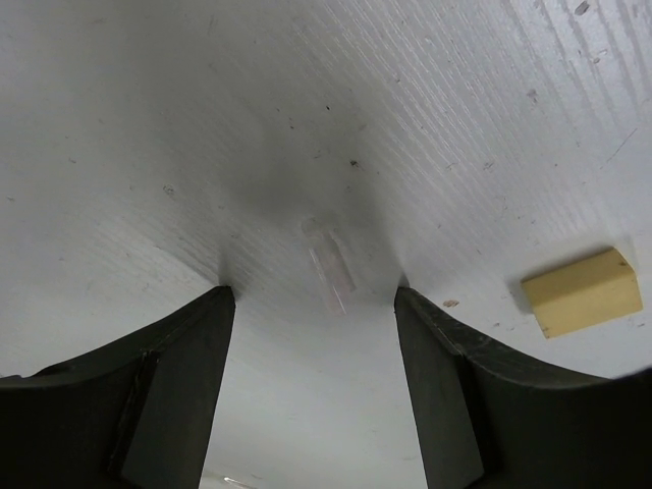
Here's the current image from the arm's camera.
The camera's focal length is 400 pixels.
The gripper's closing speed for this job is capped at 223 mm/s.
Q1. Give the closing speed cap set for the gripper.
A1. 223 mm/s

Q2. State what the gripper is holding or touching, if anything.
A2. The gripper doesn't appear to be holding anything; its jaws are open.

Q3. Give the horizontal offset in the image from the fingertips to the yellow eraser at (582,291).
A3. 3.5 inches right

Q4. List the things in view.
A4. In view are two dark gripper fingers, a small translucent piece, a yellowish block, a thin shiny object at the bottom edge and a pale, speck-covered surface.

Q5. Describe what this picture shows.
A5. Two dark gripper fingers are open above a scuffed, pale grey surface, with a small clear piece between them and a yellowish block off to the right.

